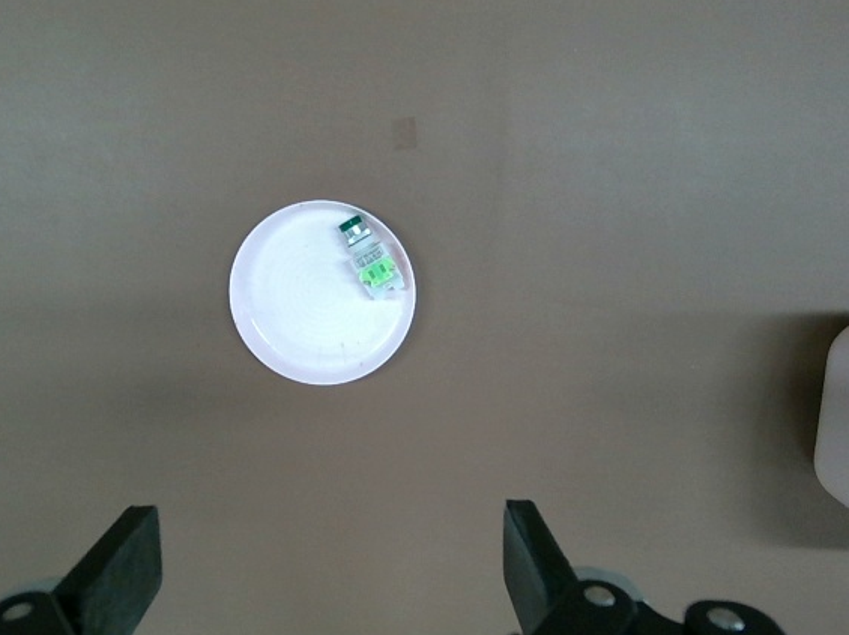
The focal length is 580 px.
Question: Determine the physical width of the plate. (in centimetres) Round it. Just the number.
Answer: 19

